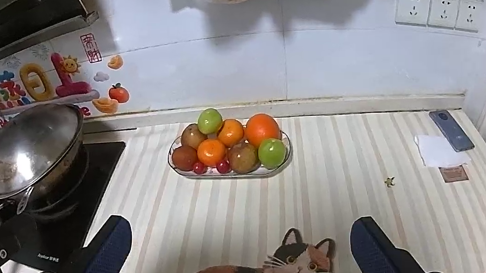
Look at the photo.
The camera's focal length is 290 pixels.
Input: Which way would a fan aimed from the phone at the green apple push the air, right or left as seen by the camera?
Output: left
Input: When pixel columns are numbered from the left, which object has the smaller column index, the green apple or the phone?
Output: the green apple
